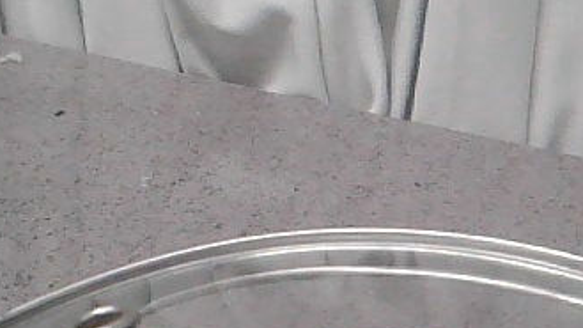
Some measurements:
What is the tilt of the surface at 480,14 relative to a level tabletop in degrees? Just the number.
85
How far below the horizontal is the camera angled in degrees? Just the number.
30
